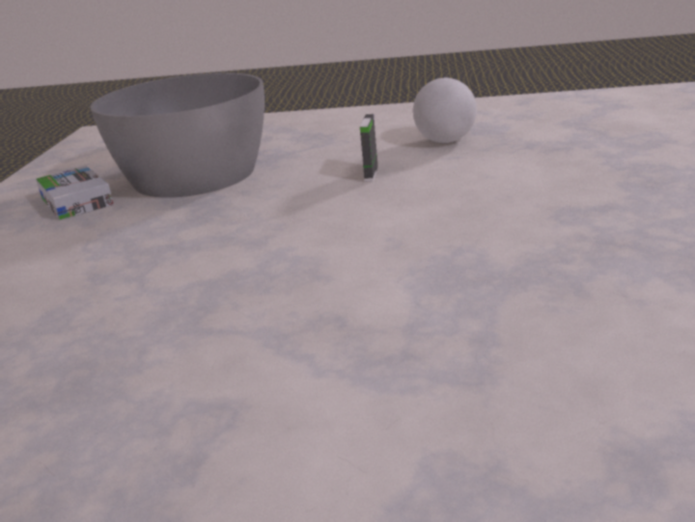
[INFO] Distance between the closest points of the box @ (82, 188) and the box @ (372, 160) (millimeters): 243 millimeters
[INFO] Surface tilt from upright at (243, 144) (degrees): 15°
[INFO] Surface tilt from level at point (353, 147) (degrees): 0°
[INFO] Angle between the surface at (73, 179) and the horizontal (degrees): 0°
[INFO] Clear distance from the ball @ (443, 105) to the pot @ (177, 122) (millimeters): 155 millimeters
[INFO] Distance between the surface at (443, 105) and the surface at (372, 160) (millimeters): 107 millimeters
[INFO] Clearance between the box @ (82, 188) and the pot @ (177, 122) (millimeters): 20 millimeters
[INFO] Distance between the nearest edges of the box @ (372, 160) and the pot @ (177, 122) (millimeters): 103 millimeters
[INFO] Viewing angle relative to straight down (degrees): 64°
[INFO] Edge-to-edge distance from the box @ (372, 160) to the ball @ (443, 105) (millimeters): 65 millimeters
